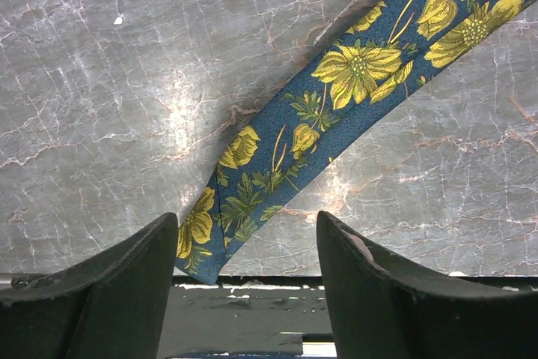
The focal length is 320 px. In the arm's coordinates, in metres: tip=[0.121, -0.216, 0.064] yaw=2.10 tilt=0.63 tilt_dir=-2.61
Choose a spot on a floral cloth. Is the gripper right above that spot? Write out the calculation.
Floral cloth: at (413, 34)
Where the gripper would land: (246, 200)
Offset right in the image ≈ 0.087 m
Offset up in the image ≈ 0.086 m
Image right, in the arm's axes = (cos(yaw), sin(yaw)) = (cos(2.10), sin(2.10)) = (-0.505, 0.863)
Image up, in the arm's axes = (-sin(yaw), cos(yaw)) = (-0.863, -0.505)
Move = offset right × image right + offset up × image up = 0.087 × (-0.505, 0.863) + 0.086 × (-0.863, -0.505) = (-0.118, 0.032) m
Target = tip + move = (0.121, -0.216) + (-0.118, 0.032) = (0.003, -0.184) m
Length of the move = √((-0.118)² + 0.032²) = 0.122 m
Lined up (within 0.02 m)? 0.122 ≥ 0.02, so no
